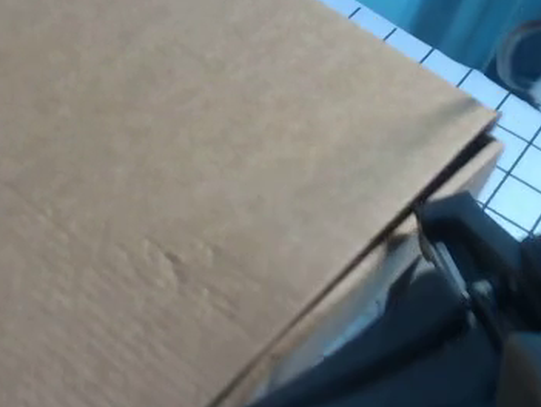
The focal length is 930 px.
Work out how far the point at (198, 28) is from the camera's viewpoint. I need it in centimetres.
About 33.5 cm.

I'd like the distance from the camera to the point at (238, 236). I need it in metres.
Depth: 0.281 m.

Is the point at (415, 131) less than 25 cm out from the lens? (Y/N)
N.

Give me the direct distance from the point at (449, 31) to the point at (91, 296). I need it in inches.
Best guess: 49.1 in.

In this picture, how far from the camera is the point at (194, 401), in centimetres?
Estimated at 24.3 cm.

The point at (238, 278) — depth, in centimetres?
Roughly 27.1 cm from the viewpoint.

